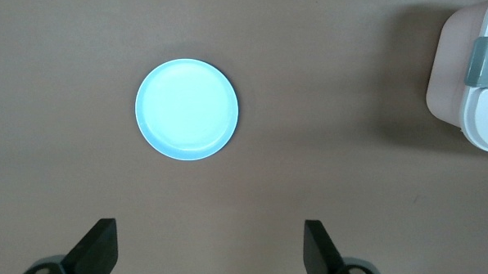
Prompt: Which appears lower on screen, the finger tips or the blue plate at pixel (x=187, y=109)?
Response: the finger tips

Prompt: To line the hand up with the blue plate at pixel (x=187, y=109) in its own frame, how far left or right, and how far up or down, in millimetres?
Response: 69 millimetres to the left; 41 millimetres up

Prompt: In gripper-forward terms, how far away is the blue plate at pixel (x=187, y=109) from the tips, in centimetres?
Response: 42.8 centimetres

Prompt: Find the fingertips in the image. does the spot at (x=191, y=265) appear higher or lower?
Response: lower

